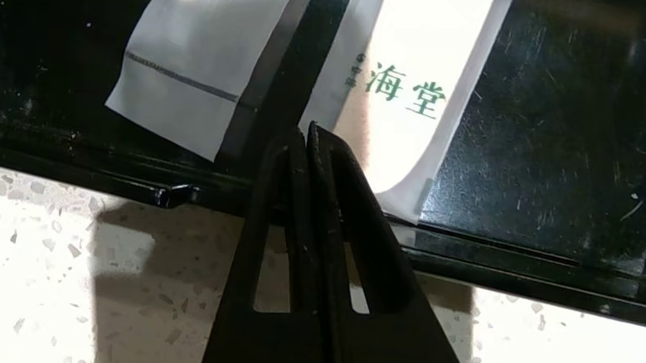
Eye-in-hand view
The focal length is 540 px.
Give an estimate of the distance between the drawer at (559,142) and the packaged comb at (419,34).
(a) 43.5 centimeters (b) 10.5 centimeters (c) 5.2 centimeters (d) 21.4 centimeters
(c)
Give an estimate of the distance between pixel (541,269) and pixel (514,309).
1.7 centimeters
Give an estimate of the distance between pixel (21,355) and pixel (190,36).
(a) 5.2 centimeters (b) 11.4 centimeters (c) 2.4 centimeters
(b)
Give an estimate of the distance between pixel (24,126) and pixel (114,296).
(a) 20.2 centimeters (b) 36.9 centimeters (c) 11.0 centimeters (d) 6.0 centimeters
(d)
